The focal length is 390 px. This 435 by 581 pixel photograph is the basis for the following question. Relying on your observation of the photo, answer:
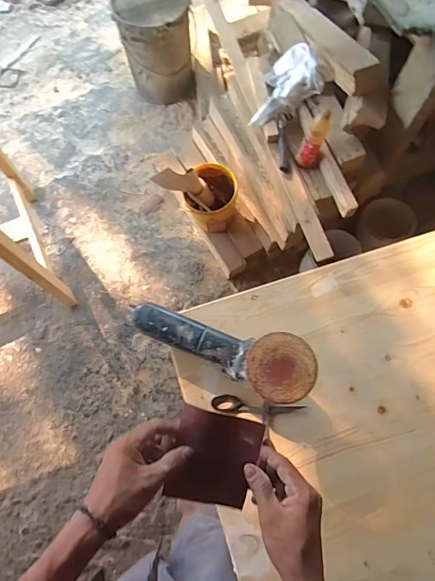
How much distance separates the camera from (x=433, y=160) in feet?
4.690

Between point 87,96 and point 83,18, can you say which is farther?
point 83,18

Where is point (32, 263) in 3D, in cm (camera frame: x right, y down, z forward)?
(-53.8, -7.9, 112.2)

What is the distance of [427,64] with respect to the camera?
3.097 feet

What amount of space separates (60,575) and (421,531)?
0.511 meters

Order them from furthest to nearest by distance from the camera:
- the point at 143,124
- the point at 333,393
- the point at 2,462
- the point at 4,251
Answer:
the point at 143,124, the point at 2,462, the point at 4,251, the point at 333,393

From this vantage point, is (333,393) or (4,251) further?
(4,251)

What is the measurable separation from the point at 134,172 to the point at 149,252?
37.1cm

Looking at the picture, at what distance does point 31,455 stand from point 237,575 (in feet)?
3.283

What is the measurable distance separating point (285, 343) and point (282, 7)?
4.392ft

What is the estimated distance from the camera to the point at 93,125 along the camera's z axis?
1.740m

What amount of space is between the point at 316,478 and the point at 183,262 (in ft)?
3.421

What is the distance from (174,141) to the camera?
1.738 meters

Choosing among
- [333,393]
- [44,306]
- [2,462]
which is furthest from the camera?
[44,306]

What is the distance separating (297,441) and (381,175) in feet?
2.935

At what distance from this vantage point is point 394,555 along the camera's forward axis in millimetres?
569

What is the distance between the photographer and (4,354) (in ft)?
4.602

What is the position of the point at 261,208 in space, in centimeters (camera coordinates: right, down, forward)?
(15.4, -28.7, 135.8)

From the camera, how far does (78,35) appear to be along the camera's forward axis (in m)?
2.043

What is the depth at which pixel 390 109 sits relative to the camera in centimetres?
109.4

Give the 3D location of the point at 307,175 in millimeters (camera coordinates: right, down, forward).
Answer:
(276, -351, 1185)

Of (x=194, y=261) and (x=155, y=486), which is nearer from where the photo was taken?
(x=155, y=486)

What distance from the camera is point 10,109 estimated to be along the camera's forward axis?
1815 mm
